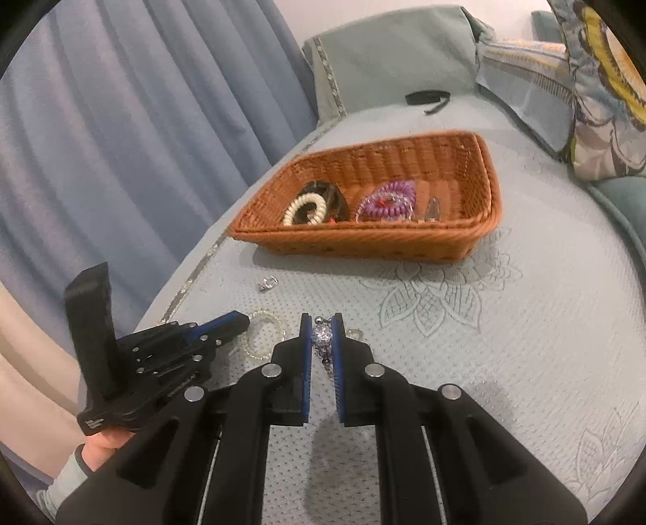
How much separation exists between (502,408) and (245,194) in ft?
2.22

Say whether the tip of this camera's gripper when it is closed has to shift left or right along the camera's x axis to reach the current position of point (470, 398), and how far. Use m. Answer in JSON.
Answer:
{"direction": "right", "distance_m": 0.046}

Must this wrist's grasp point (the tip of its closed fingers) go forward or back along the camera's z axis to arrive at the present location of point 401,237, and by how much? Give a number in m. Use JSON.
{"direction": "forward", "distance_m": 0.034}

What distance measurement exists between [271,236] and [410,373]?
0.17 meters

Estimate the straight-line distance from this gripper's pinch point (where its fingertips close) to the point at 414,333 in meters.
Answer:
0.08

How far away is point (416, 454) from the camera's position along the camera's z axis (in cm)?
4.4

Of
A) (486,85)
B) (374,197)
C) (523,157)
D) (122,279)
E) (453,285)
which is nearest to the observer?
(453,285)

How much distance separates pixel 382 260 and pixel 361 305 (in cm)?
5.4

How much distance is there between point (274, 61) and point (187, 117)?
0.59m

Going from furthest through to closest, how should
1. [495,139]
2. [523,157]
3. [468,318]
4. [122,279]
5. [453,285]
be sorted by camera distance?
[122,279]
[495,139]
[523,157]
[453,285]
[468,318]

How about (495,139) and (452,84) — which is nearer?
(495,139)

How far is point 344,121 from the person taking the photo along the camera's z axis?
84.7 centimetres

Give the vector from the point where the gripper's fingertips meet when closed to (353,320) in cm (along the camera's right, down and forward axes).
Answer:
(2.6, 1.1, 7.4)

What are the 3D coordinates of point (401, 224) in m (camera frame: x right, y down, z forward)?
(0.056, -0.027, 0.168)

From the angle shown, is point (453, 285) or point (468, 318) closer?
point (468, 318)

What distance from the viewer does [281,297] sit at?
259 millimetres

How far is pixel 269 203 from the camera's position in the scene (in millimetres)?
334

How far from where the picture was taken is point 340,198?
26.7 cm

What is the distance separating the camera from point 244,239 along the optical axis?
0.26 metres

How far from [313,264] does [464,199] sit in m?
0.18

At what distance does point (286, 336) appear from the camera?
0.22 metres

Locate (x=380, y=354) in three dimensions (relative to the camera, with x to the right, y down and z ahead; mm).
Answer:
(44, 67, 171)

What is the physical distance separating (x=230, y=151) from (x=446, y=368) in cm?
82.4

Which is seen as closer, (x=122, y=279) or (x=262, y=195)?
(x=262, y=195)

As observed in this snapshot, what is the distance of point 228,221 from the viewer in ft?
1.68

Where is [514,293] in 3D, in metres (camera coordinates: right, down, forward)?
(0.154, 0.025, 0.154)

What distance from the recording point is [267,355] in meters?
0.21
